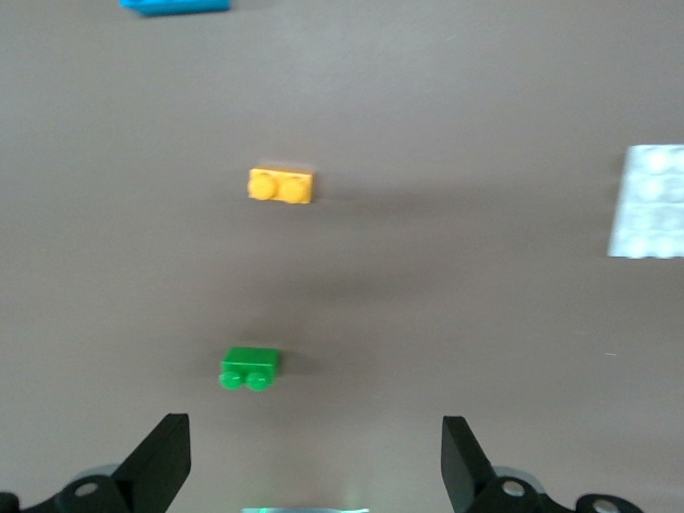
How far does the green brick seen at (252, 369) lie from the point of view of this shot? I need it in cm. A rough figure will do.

~52cm

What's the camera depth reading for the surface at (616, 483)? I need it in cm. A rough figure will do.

~61cm

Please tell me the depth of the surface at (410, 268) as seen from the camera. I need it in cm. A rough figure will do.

~51cm

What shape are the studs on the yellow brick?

Round

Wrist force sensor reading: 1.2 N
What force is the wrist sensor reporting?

The wrist sensor is reporting a force of 1.2 N.

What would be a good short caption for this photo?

Toy bricks scattered on a grey surface

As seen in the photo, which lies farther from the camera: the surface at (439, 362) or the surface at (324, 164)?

the surface at (439, 362)

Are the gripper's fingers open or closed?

The gripper's fingers are open, with a wide gap between them.

